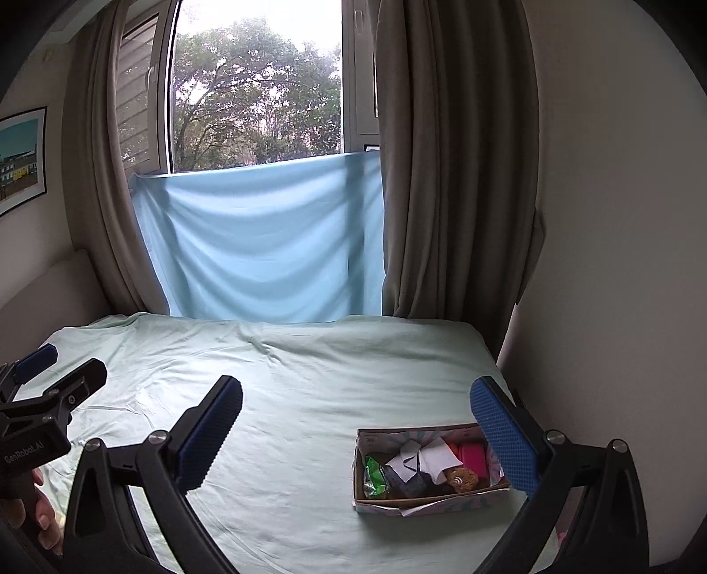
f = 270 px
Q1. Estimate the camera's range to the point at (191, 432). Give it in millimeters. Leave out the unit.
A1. 71

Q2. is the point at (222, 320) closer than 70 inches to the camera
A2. yes

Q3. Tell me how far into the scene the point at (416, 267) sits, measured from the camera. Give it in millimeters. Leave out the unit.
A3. 890

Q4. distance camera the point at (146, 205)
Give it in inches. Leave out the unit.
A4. 38.7

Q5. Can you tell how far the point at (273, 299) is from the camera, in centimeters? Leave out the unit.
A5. 123.2

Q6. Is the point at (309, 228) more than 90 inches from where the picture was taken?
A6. no

